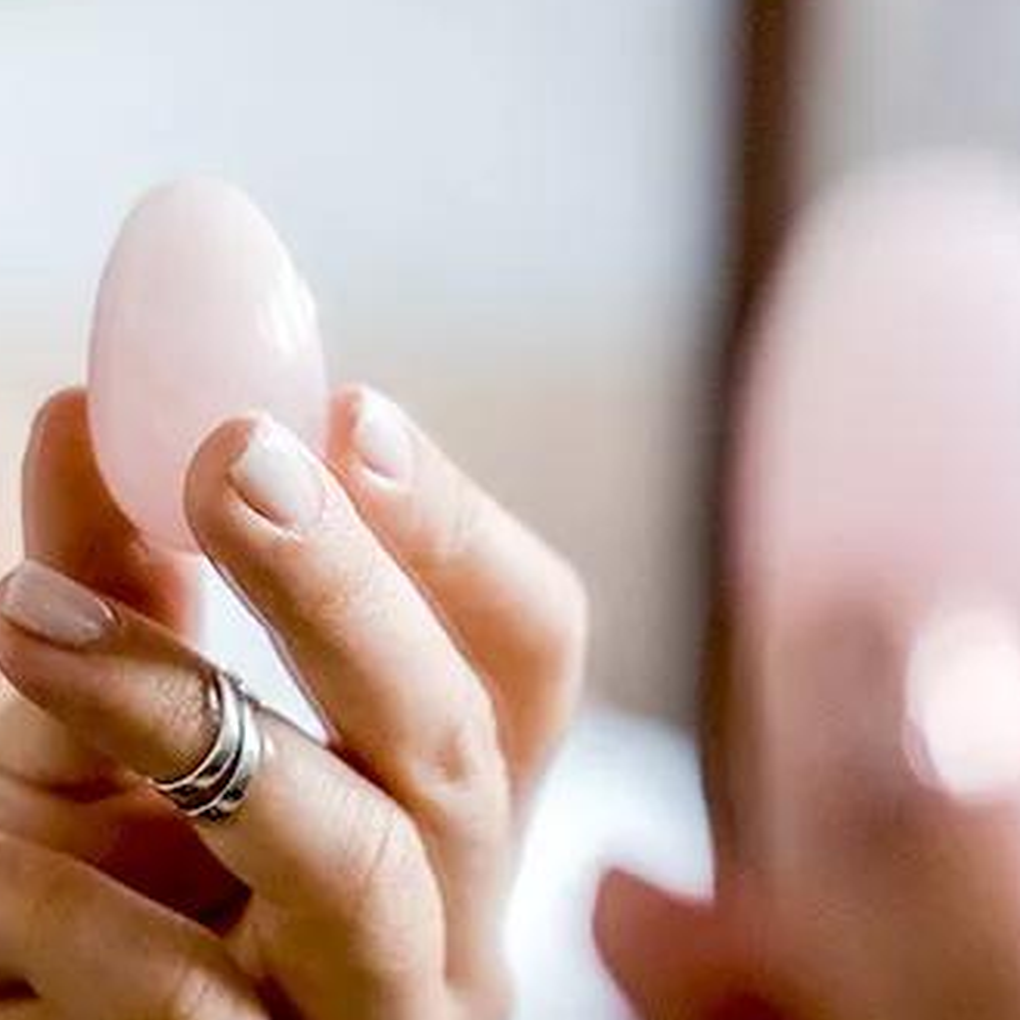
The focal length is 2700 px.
Q: Estimate the camera's range to the stacked silver ring at [221, 758].
[A] 25 inches
[B] 13 inches
A: B
Q: Measure the stacked silver ring at [221, 758] to the spot at [311, 882], straight line.
[A] 4 inches
[B] 1 inch
[C] 8 inches
[D] 2 inches
A: B
Q: Work out how far the spot at [184, 754] is from the camera's viewpoint.
[A] 13 inches
[B] 91 inches
[C] 25 inches
[D] 48 inches
A: A
